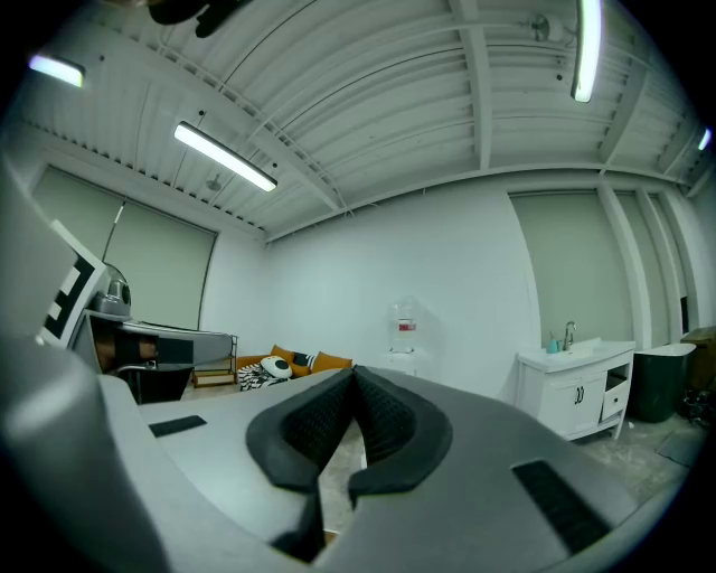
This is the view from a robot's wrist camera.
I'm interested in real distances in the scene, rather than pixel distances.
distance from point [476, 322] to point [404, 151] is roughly 1.89 metres
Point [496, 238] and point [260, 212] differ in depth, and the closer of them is point [496, 238].
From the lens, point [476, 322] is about 1.33 metres away.
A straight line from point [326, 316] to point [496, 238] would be 2.14 metres long.
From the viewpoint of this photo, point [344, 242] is 2.30 metres away.
